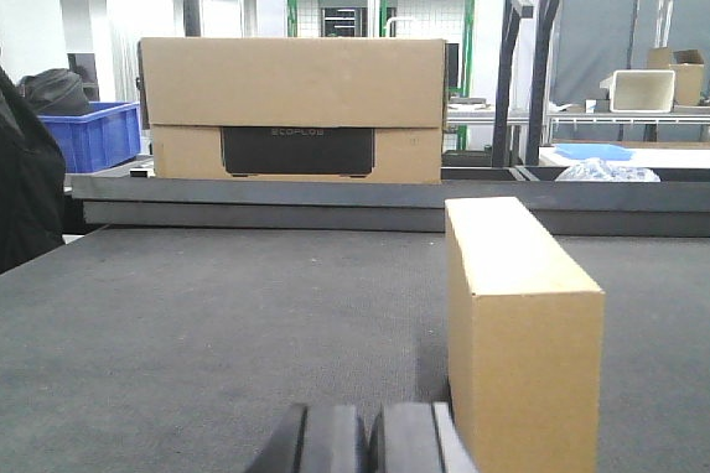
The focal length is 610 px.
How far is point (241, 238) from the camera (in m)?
0.931
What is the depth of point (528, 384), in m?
0.261
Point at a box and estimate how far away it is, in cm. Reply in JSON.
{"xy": [315, 110], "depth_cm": 94.3}
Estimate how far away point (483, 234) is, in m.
0.362
